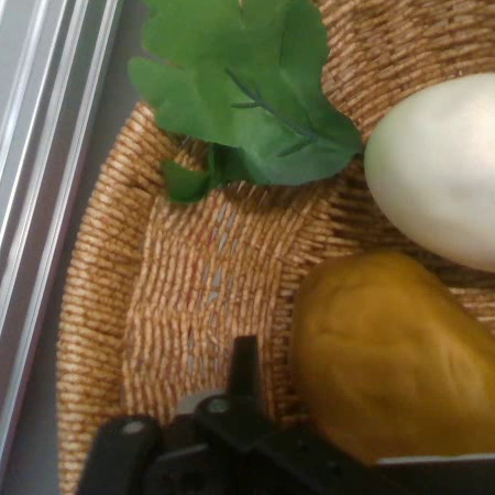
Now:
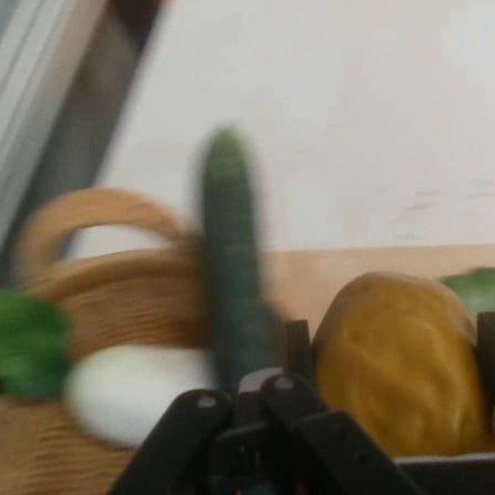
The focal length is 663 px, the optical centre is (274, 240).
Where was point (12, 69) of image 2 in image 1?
out of view
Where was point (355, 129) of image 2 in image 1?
out of view
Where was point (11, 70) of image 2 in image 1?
out of view
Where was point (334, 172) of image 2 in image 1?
out of view
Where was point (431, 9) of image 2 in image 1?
out of view
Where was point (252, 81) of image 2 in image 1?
out of view
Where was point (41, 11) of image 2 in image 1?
out of view
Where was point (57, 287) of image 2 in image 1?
out of view
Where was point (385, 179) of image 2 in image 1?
out of view
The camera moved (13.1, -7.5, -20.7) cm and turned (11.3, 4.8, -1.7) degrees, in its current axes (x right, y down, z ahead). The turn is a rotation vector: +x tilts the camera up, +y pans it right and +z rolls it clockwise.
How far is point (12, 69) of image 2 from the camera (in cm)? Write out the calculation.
Same point in image 1: out of view, so can't triangulate
Estimated depth ≈ 67.1 cm
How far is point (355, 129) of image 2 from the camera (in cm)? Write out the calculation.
Same point in image 1: out of view, so can't triangulate
Estimated depth ≈ 56.0 cm
